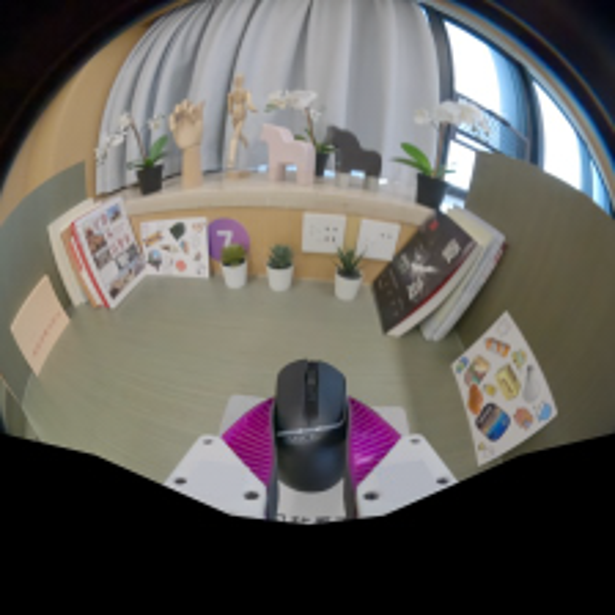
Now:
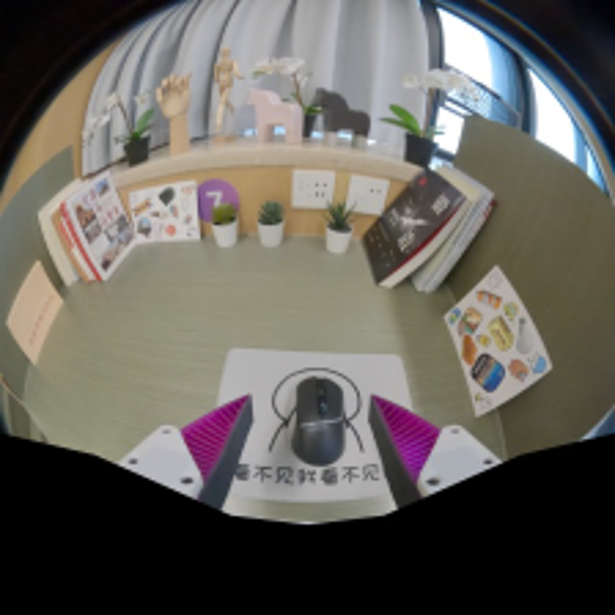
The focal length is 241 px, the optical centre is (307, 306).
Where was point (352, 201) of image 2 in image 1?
[363, 246]
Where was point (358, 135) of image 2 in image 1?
[369, 177]
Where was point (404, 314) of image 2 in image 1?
[411, 364]
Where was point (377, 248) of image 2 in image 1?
[386, 295]
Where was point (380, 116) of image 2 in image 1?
[391, 156]
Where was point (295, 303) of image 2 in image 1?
[300, 351]
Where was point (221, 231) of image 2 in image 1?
[230, 273]
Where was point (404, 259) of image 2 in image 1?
[413, 308]
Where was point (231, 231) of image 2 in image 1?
[241, 273]
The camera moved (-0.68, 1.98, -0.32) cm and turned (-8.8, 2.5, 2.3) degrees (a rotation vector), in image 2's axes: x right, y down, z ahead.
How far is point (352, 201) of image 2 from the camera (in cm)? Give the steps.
Match in image 1: (363, 246)
Lens distortion: too large to triangulate
Depth ~ 48.4 cm
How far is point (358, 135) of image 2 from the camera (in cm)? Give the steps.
Match in image 1: (369, 177)
Lens distortion: too large to triangulate
Depth ~ 45.2 cm
